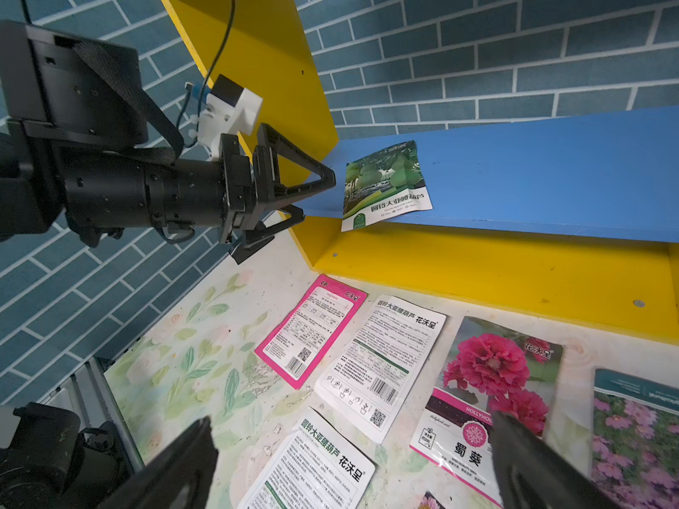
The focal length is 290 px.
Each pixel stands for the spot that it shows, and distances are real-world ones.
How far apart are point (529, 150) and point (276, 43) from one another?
1.218 ft

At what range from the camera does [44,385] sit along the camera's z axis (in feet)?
1.854

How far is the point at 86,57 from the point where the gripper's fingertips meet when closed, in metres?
0.249

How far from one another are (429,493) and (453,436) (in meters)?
0.057

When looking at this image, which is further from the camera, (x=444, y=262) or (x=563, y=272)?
(x=444, y=262)

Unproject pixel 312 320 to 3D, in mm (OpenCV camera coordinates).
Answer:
(-44, 103, 475)

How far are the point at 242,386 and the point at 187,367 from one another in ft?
0.434

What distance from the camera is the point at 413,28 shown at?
52.6 cm

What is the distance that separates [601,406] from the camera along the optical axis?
273mm

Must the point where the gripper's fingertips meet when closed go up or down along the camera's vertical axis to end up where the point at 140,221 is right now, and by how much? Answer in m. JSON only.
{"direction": "up", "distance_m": 0.078}

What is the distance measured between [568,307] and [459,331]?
0.130m

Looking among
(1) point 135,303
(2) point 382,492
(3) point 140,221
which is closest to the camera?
(3) point 140,221

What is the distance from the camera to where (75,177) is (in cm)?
20.9

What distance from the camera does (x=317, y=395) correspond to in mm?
387

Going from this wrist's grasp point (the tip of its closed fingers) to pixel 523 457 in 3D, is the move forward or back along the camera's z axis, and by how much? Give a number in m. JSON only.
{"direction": "back", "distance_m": 0.024}

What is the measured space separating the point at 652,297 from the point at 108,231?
564mm

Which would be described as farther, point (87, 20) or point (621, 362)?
point (87, 20)

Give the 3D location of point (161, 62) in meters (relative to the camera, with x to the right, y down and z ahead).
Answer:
(-0.353, -0.356, 0.588)

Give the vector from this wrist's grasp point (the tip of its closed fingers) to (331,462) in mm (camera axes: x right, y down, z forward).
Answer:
(-11, 170, 228)

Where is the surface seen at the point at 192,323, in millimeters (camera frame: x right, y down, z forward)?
(-294, 131, 577)

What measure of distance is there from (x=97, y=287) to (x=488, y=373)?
728mm

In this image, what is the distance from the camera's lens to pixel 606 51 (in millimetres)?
396

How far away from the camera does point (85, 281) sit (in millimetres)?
580

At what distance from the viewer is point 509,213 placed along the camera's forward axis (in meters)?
0.296

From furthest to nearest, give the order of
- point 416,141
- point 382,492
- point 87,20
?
point 87,20
point 416,141
point 382,492

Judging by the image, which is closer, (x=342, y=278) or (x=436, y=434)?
(x=436, y=434)

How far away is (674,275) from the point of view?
320mm
